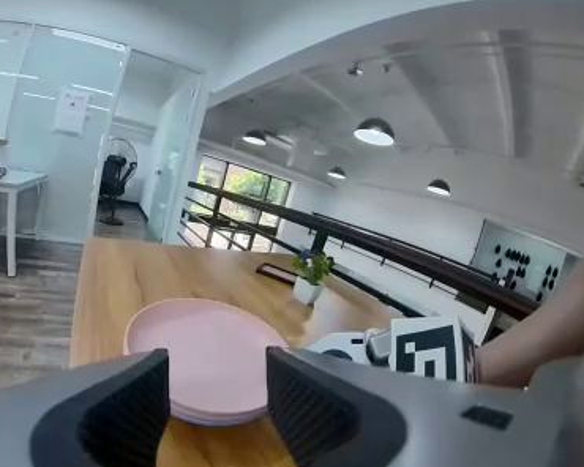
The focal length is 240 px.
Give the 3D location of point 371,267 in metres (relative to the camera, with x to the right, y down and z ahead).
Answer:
(2.067, 0.854, 6.327)

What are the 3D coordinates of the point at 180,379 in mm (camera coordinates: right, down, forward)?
(-138, 201, 265)

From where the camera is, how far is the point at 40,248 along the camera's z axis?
57.48 inches

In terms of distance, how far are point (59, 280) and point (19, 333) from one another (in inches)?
27.60

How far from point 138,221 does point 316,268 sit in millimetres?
3934

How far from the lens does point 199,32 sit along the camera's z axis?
85.10 inches

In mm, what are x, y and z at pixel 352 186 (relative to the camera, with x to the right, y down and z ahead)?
(1692, -1264, 6759)

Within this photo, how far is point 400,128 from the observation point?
495.3cm

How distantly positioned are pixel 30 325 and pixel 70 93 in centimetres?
221.1

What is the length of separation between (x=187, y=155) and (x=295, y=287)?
243.7cm

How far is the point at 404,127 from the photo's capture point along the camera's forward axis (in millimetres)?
4822

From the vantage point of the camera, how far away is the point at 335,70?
11.333 feet

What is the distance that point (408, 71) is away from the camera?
314.3 cm

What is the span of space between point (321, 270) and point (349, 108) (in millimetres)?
4836

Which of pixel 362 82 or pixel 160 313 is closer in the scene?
pixel 160 313

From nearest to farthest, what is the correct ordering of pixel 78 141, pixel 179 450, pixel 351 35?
1. pixel 179 450
2. pixel 351 35
3. pixel 78 141

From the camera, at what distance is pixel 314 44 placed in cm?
144.3

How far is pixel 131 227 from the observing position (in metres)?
3.08

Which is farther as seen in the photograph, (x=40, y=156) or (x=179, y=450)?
(x=40, y=156)

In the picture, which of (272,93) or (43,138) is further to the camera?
(272,93)

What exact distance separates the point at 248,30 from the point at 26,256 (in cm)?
328.9

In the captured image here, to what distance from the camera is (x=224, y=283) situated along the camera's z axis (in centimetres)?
64.1

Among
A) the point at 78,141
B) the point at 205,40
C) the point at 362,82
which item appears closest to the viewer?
the point at 78,141
